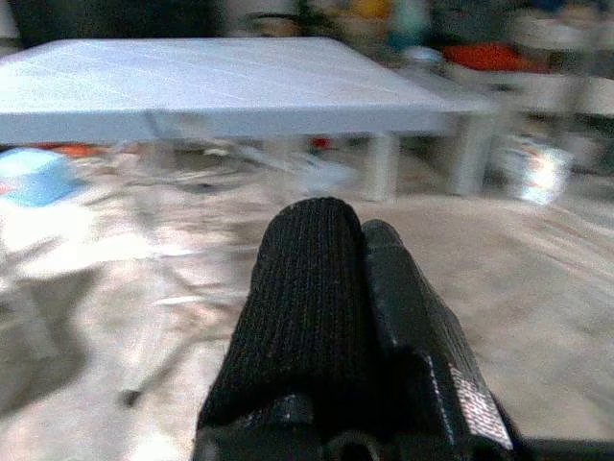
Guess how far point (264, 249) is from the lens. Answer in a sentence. It's about 8.0 centimetres away.
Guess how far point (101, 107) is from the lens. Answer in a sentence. It's about 49.0 centimetres away.
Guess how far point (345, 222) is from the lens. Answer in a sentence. It's about 8.4 centimetres away.
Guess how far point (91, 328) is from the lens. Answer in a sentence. It's about 110.4 centimetres away.
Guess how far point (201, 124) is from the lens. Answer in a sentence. It's about 50.8 centimetres away.
